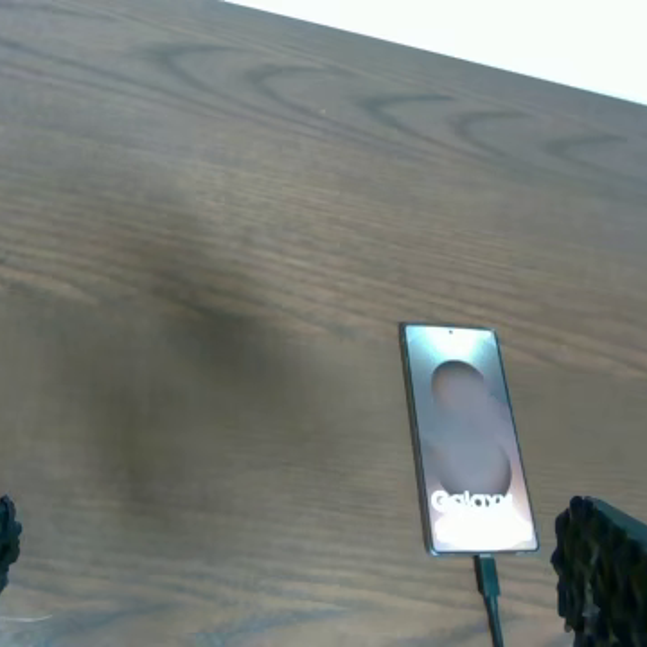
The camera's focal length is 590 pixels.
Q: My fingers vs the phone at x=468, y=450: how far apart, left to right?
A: 12.5 cm to the right, roughly.
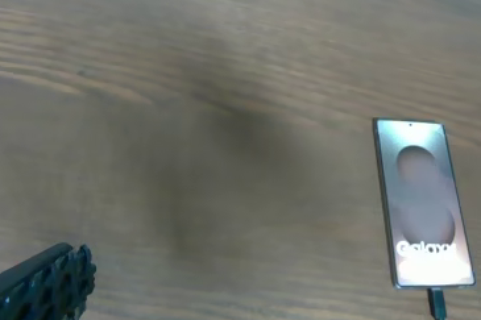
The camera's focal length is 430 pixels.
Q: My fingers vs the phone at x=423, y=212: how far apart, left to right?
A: 12.5 cm to the right, roughly.
